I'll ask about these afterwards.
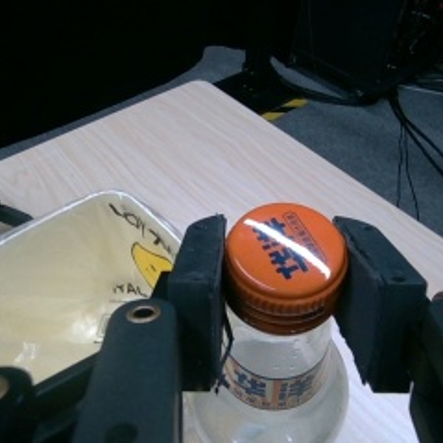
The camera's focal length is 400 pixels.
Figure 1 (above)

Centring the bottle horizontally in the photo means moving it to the left.
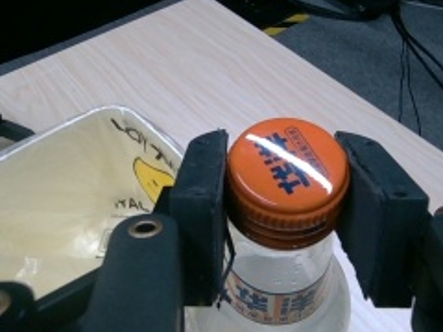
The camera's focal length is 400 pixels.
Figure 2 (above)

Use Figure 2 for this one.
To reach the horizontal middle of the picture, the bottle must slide left.
